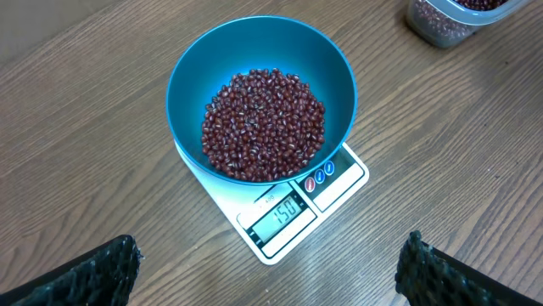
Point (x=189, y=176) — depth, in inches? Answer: 12.8 inches
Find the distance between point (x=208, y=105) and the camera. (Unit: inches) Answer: 11.7 inches
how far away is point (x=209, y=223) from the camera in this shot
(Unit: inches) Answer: 12.1 inches
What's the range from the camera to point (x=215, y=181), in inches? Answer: 11.9 inches
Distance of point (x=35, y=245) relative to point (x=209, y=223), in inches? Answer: 7.7 inches
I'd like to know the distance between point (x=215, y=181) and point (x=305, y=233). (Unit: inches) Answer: 4.3 inches
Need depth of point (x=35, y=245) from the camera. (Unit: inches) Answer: 11.9 inches
